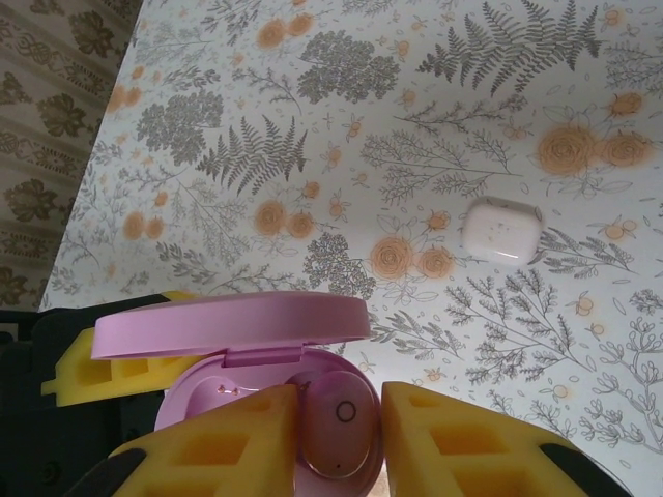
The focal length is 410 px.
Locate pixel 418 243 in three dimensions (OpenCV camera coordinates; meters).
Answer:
(0.077, -0.004, 0.374)

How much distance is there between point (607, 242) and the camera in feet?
1.022

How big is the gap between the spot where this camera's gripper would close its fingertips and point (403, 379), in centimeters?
28.1

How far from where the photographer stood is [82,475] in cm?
12.7

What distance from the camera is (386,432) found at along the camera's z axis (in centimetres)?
8.7

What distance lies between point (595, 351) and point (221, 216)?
0.392 m

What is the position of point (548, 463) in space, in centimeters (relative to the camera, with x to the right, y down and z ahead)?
(3.1, 3.1, 5.8)

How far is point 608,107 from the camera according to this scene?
329 millimetres

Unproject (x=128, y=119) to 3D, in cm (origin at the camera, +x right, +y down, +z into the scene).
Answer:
(-30.1, -18.8, 58.7)

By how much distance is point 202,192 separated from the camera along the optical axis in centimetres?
49.8

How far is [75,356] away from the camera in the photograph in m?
0.110

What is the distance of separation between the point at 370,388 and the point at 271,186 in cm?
38.2

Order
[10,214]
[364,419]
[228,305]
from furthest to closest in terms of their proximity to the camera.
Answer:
[10,214] > [364,419] > [228,305]

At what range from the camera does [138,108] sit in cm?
58.3

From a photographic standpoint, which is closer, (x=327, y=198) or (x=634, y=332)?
(x=634, y=332)

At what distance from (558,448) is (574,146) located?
34.0 centimetres

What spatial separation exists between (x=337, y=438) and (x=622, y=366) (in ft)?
0.970

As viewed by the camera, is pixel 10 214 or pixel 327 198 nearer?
pixel 327 198

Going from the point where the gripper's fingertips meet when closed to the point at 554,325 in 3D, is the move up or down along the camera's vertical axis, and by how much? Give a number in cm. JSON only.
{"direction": "down", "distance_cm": 2.5}

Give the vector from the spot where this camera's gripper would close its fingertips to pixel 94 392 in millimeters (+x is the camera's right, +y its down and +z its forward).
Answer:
(-66, 4, 15)

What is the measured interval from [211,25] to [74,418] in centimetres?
56.2

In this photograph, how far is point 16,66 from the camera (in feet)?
1.866

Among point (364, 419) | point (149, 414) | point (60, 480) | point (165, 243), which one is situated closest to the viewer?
point (364, 419)

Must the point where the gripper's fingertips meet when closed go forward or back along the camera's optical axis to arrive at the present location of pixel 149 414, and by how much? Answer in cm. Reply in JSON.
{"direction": "forward", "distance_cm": 5.2}

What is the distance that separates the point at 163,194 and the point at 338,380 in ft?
1.638

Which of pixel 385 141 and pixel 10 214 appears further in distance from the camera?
pixel 10 214

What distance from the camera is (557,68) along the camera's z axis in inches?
13.84
